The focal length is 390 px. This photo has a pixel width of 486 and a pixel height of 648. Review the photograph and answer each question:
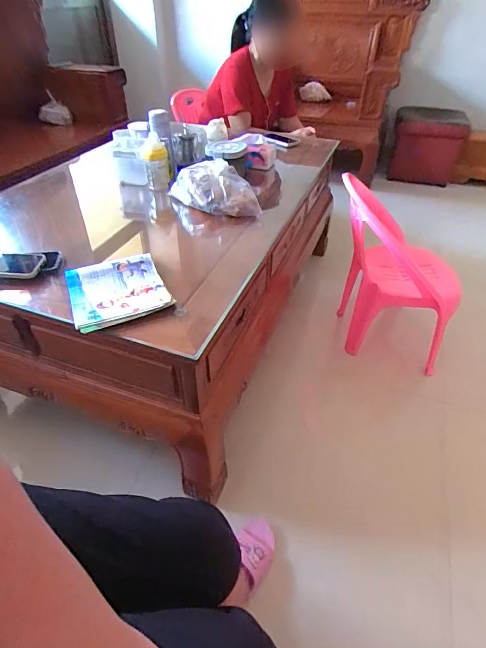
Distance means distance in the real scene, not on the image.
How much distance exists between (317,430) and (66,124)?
6.432 feet

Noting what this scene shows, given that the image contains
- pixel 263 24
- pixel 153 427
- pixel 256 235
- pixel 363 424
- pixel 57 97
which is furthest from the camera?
pixel 57 97

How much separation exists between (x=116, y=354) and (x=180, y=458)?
294 mm

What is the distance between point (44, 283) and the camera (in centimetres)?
82.4

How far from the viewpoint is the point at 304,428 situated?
1.562m

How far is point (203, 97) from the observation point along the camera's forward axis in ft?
6.943

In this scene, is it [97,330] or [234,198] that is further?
[234,198]

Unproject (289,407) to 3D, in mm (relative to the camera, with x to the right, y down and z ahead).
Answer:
(190, 343, 1606)

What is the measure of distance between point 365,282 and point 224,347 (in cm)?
76.5

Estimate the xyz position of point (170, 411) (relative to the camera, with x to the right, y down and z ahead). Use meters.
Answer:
(-0.156, 0.190, 0.844)

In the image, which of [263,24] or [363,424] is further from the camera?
[263,24]

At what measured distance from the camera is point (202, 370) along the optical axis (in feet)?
2.549

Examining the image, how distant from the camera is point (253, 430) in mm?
1605

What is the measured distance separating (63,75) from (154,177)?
150.4 cm

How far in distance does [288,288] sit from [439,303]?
0.493 meters

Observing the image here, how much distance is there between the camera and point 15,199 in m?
1.170

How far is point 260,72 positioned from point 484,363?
4.723 feet

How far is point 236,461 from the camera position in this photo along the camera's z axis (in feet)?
5.109

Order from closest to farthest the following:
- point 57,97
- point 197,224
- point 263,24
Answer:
point 197,224, point 263,24, point 57,97

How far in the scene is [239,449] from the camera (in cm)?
158.7

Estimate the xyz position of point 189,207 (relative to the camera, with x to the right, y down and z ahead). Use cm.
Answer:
(-15.4, -33.6, 113.1)

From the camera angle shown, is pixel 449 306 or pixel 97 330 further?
pixel 449 306

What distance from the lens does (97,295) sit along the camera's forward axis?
79.3 centimetres
